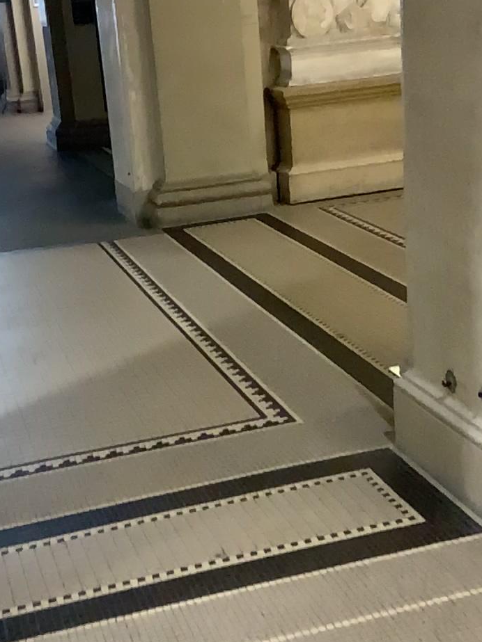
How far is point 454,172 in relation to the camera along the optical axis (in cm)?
296

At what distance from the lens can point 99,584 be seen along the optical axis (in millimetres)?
2925

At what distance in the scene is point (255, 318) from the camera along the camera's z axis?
4.94m

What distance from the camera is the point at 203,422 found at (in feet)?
12.9

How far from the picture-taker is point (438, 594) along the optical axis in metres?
2.75

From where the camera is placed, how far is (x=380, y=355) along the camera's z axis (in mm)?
4526

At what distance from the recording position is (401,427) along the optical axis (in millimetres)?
3520

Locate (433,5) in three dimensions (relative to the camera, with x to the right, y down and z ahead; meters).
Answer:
(0.51, -0.84, 2.94)

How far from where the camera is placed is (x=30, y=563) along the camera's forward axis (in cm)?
305

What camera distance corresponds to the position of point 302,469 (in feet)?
11.5
